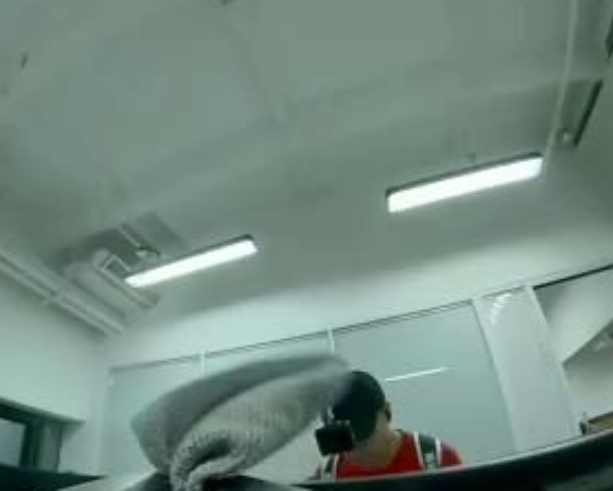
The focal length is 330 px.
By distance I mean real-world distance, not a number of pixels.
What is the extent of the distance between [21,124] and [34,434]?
2.94 meters

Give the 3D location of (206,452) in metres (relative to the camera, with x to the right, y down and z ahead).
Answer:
(-0.026, 0.059, 0.081)

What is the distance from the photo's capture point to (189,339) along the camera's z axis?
3007 millimetres

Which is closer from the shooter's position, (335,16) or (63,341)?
(335,16)

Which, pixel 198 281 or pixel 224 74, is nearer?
pixel 224 74

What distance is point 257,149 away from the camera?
8.643 feet

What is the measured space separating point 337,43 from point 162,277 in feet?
7.20

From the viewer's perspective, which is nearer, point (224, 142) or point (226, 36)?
point (226, 36)

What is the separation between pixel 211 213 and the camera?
3309mm

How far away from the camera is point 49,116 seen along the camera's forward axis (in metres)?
2.01

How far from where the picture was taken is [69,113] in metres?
2.06

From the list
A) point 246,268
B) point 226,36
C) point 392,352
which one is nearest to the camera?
point 226,36

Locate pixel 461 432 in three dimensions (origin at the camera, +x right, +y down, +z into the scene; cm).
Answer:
(116.0, 123.1, 216.1)

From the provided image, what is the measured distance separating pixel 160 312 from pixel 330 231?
196.7 centimetres

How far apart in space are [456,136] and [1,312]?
14.483 ft

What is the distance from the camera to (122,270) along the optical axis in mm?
2875

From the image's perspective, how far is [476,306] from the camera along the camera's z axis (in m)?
2.68

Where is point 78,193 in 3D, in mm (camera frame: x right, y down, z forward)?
(-1979, -550, 2541)

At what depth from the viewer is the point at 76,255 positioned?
10.104ft

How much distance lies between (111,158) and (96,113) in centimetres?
43.6

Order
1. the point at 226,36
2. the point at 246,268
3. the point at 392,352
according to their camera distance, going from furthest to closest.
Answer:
the point at 246,268 > the point at 392,352 > the point at 226,36

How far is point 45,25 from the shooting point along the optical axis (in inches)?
58.57

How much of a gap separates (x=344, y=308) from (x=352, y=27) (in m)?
2.10
